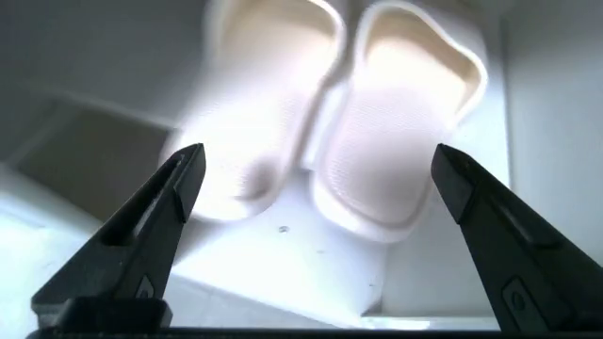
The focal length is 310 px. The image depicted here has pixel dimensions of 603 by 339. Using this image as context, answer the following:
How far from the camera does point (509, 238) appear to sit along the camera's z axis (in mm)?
83

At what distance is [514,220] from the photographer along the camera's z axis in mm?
84

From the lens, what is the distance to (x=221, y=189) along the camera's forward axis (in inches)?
7.04

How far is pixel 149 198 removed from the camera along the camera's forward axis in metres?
0.095

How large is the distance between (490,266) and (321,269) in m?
0.335

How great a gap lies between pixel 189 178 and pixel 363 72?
167 mm

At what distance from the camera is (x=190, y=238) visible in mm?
415

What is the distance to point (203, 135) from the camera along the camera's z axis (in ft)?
0.647

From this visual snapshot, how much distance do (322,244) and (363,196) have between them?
0.833 ft

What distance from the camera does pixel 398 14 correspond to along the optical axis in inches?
8.61

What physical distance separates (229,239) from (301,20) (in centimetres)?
29.5

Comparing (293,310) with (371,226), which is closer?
(371,226)

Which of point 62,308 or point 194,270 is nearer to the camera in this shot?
point 62,308

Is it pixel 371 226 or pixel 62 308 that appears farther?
pixel 371 226

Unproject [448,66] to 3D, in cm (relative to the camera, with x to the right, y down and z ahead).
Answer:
(11.3, -7.9, 23.3)

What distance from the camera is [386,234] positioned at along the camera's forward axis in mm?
177

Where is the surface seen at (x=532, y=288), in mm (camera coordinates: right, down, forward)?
(57, 29, 74)

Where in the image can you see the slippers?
(396, 141)
